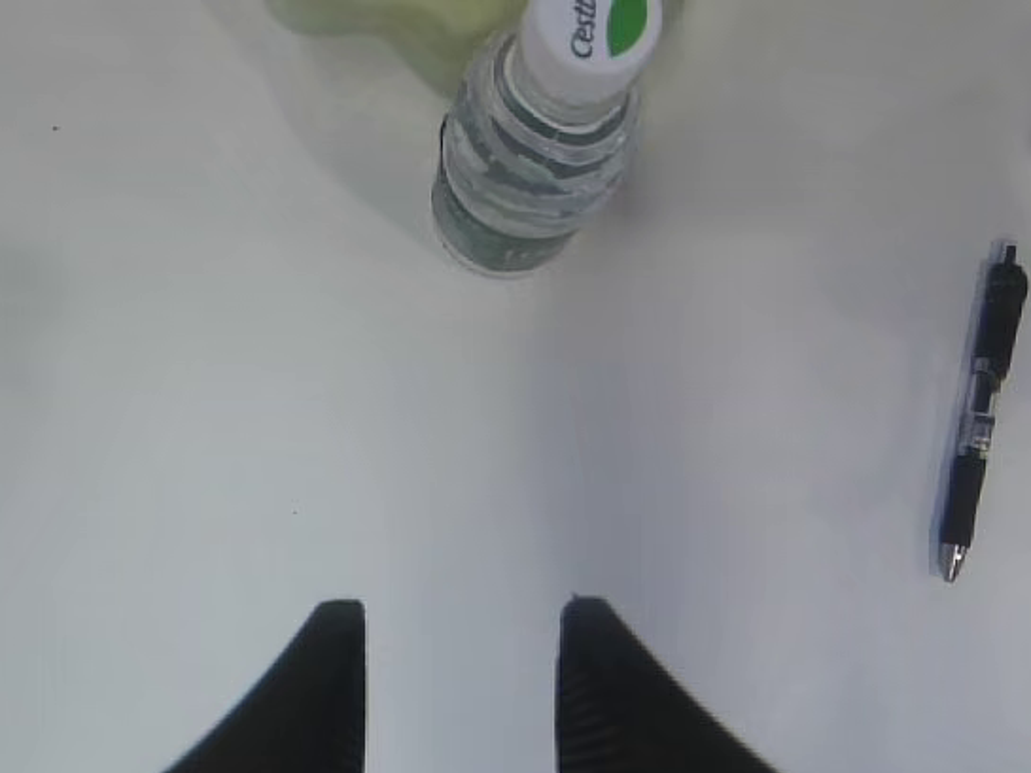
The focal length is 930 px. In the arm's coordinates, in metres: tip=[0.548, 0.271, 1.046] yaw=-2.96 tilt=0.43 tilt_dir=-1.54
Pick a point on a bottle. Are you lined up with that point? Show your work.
Bottle: at (538, 140)
Going straight down, the gripper lands at: (407, 541)
Gap right in the picture ≈ 0.031 m
Gap up in the picture ≈ 0.122 m
Picture right, in the arm's axes = (cos(yaw), sin(yaw)) = (cos(-2.96), sin(-2.96)) = (-0.984, -0.181)
Picture up, in the arm's axes = (-sin(yaw), cos(yaw)) = (0.181, -0.984)
Move = gap right * picture right + gap up * picture up = 0.031 * (-0.984, -0.181) + 0.122 * (0.181, -0.984) = (-0.008, -0.126) m
Goal = tip + move = (0.548, 0.271) + (-0.008, -0.126) = (0.540, 0.145) m
Distance to move = sqrt((-0.008)^2 + (-0.126)^2) = 0.126 m
Lined up (within 0.02 m)? 0.126 >= 0.02, so no
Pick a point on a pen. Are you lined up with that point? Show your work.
Pen: at (1003, 301)
Going straight down, the gripper lands at: (407, 541)
Gap right in the picture ≈ 0.254 m
Gap up in the picture ≈ 0.106 m
Picture right, in the arm's axes = (cos(yaw), sin(yaw)) = (cos(-2.96), sin(-2.96)) = (-0.984, -0.181)
Picture up, in the arm's axes = (-sin(yaw), cos(yaw)) = (0.181, -0.984)
Move = gap right * picture right + gap up * picture up = 0.254 * (-0.984, -0.181) + 0.106 * (0.181, -0.984) = (-0.231, -0.150) m
Goal = tip + move = (0.548, 0.271) + (-0.231, -0.150) = (0.317, 0.121) m
Distance to move = sqrt((-0.231)^2 + (-0.150)^2) = 0.275 m
Lined up (within 0.02 m)? 0.275 >= 0.02, so no
